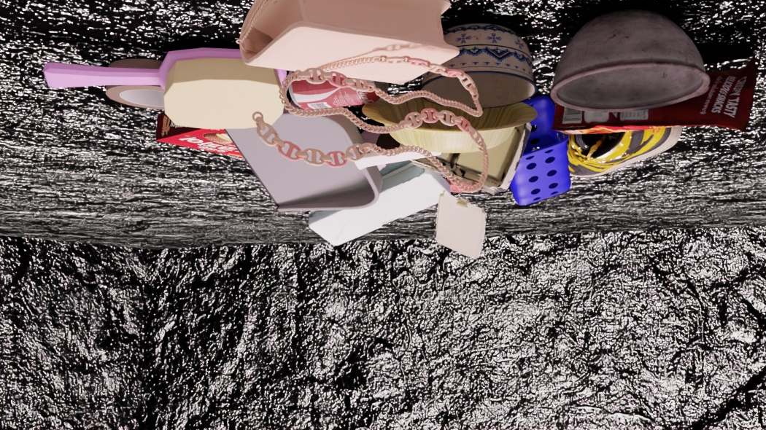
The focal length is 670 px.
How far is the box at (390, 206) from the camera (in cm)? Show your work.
Opposite edges: (309, 228), (438, 172)
Actual size ≈ 19.1 cm
Size in pixels = √((438 − 309)² + (228 − 172)²) = 141 px
Depth = focal length × actual size / size in pixels = 670 × 19.1 / 141 = 90.8 cm
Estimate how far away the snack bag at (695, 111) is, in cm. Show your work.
Opposite edges: (553, 127), (756, 81)
Actual size ≈ 22.8 cm
Size in pixels = √((756 − 553)² + (127 − 81)²) = 208 px
Depth = focal length × actual size / size in pixels = 670 × 22.8 / 208 = 73.4 cm
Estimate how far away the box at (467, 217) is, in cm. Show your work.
Opposite edges: (521, 125), (464, 255)
Actual size ≈ 17.4 cm
Size in pixels = √((521 − 464)² + (255 − 125)²) = 142 px
Depth = focal length × actual size / size in pixels = 670 × 17.4 / 142 = 82.1 cm
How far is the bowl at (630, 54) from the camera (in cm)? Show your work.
Opposite edges: (550, 89), (709, 77)
Actual size ≈ 15.1 cm
Size in pixels = √((709 − 550)² + (89 − 77)²) = 159 px
Depth = focal length × actual size / size in pixels = 670 × 15.1 / 159 = 63.6 cm
